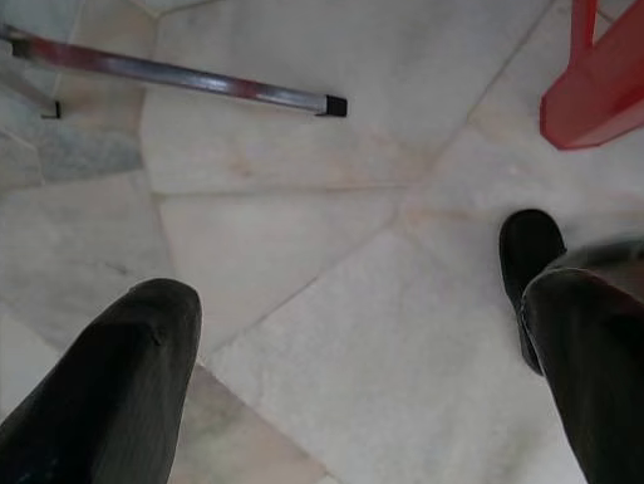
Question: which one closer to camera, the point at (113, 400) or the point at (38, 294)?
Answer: The point at (113, 400)

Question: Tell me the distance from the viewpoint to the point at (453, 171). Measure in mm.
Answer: 614 millimeters

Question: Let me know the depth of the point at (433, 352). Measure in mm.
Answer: 638 millimeters

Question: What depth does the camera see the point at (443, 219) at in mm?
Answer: 621 millimeters

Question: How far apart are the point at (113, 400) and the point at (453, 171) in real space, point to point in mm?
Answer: 590 millimeters

